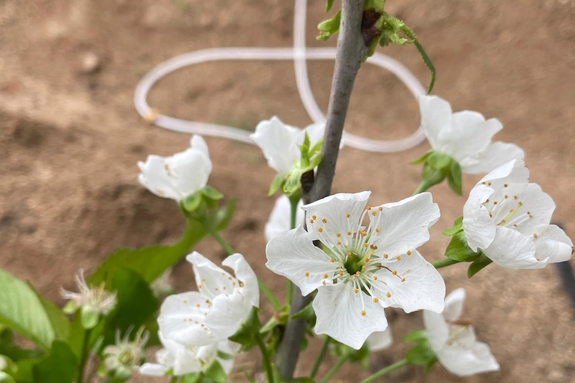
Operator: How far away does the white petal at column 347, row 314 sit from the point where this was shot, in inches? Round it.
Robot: It's 6 inches away.
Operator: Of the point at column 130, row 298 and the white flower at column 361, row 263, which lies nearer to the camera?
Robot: It's the white flower at column 361, row 263.
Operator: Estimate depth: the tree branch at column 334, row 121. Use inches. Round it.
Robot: Around 7 inches.
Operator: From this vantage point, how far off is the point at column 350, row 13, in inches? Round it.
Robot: I'd estimate 6 inches.
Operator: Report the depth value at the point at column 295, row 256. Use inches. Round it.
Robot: 6 inches.
